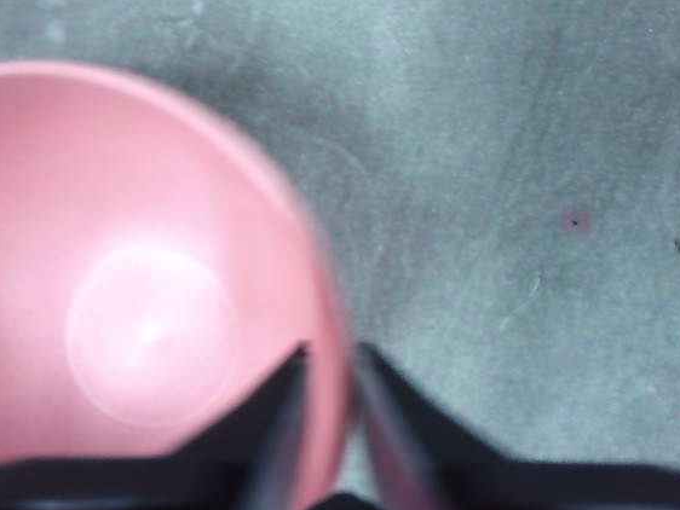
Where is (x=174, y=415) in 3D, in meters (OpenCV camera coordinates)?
(-0.056, 0.054, 0.185)

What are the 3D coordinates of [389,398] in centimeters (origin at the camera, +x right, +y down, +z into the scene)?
(0.9, 2.6, 9.9)

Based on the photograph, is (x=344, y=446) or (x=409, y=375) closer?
(x=344, y=446)

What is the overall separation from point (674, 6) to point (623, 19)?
21mm

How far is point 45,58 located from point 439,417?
0.201 meters

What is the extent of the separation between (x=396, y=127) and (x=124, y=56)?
0.107m

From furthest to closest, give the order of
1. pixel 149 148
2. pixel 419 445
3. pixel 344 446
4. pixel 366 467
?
pixel 366 467, pixel 149 148, pixel 344 446, pixel 419 445

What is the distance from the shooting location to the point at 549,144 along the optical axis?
0.207 meters

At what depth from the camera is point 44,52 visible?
207 mm

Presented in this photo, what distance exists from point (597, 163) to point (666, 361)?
3.08 inches

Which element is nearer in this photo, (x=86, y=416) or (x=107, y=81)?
(x=107, y=81)

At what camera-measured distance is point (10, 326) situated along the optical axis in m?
0.178

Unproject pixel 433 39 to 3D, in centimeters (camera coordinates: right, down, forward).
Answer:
(3.6, -8.2, 20.8)

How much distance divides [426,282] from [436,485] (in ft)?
0.456

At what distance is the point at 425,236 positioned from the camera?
20.6cm

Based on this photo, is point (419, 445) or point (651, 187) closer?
point (419, 445)

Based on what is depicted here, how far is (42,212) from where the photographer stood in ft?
0.573

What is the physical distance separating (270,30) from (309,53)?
1.7cm

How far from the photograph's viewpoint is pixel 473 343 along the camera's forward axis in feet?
0.673

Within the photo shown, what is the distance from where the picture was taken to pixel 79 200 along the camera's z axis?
0.176 metres

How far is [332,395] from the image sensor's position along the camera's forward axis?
0.136 metres

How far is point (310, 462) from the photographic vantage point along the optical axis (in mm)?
136

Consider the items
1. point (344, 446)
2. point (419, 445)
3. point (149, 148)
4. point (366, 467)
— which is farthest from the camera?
point (366, 467)
